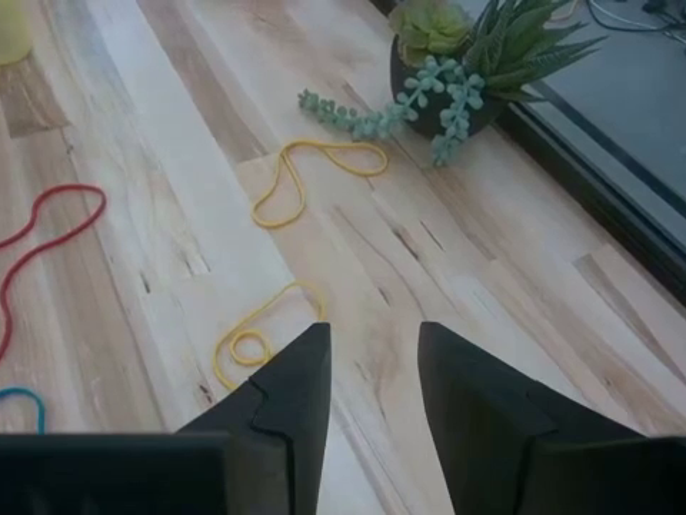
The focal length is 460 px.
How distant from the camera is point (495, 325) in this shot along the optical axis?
0.943 ft

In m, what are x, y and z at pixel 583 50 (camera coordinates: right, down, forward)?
(0.153, -0.131, 0.297)

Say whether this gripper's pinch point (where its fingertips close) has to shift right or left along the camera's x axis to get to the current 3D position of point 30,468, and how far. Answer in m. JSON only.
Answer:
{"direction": "left", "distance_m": 0.033}

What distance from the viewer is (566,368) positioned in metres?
0.277

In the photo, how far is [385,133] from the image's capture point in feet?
1.168

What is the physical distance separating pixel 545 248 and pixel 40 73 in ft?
1.349

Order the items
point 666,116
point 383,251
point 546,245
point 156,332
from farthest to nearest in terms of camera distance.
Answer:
1. point 666,116
2. point 546,245
3. point 383,251
4. point 156,332

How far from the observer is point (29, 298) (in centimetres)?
25.8

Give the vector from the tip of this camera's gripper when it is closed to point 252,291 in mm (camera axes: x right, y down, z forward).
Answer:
(-63, 1, 170)

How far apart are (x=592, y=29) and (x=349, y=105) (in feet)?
8.153

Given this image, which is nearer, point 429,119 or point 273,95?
point 429,119

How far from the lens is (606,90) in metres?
2.018

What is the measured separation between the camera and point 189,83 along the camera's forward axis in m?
0.383

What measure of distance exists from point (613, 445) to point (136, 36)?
47.5cm

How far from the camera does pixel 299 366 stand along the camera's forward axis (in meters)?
0.080

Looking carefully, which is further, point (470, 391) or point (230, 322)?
point (230, 322)

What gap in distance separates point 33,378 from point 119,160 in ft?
0.522

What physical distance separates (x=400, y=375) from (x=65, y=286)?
0.199 m

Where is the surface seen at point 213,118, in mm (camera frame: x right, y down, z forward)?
(-101, -109, 362)

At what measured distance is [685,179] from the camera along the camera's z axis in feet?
5.679

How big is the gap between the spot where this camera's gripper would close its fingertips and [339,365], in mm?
156

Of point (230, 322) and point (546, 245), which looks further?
point (546, 245)

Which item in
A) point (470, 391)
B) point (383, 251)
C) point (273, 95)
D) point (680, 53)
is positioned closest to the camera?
point (470, 391)

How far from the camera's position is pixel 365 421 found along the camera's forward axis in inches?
9.59

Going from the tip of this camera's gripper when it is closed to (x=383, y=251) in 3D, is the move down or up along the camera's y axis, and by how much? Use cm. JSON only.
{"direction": "up", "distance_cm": 2.3}

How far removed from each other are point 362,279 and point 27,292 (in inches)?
7.67

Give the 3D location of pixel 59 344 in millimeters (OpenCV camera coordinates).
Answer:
(-153, 47, 245)
